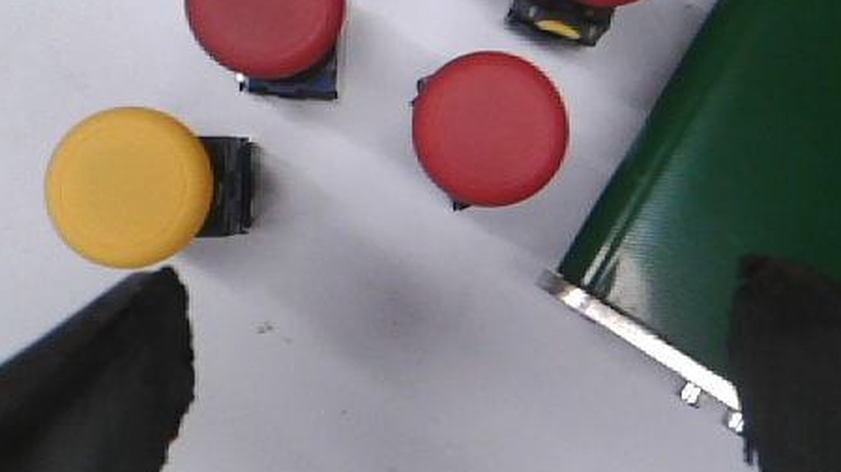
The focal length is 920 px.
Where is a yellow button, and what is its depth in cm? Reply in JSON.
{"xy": [128, 173], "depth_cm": 21.6}
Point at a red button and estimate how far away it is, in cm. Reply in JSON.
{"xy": [489, 117], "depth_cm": 22.2}
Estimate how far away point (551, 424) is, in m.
0.290
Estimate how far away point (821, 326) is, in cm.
9.7
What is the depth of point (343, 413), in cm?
28.6
